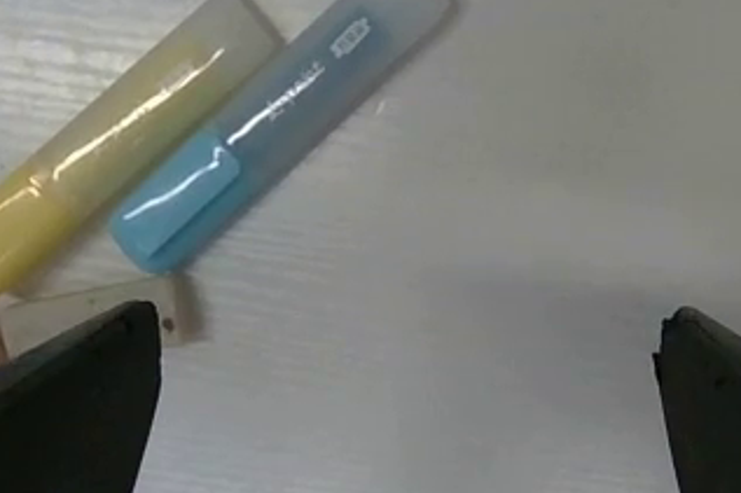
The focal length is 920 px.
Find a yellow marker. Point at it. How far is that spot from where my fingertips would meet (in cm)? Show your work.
Where the fingertips would meet: at (405, 328), depth ~ 14.9 cm
Yellow marker: at (204, 59), depth ~ 26.4 cm
Forward = object depth - fingertip depth = 26.4 - 14.9 = 11.5 cm
Right of the fingertips ~ -6.2 cm
Down from the fingertips ~ -6.2 cm
Total distance = sqrt(forward**2 + right**2 + down**2) = sqrt(11.5**2 + (-6.2)**2 + (-6.2)**2) = 14.5 cm
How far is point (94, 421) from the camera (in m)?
0.123
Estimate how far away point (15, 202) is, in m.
0.263
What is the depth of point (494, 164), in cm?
26.3
